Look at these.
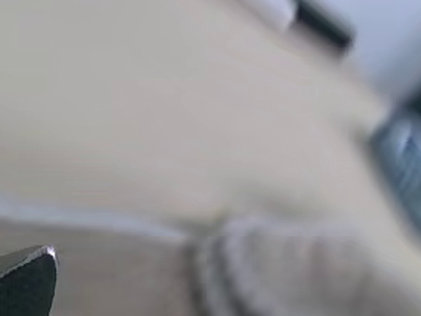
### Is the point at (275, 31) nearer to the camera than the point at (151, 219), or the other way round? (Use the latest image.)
the point at (151, 219)

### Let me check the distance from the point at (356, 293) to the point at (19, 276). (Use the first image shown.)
257 mm

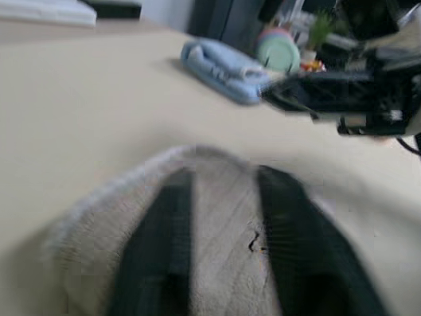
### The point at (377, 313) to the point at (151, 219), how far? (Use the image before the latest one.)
140 mm

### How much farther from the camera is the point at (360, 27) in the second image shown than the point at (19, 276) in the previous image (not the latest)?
152 mm

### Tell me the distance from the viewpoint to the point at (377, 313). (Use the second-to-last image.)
316 mm

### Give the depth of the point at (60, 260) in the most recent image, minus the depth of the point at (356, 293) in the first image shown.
-174 mm

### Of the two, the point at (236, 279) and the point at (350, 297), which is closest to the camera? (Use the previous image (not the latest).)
the point at (236, 279)

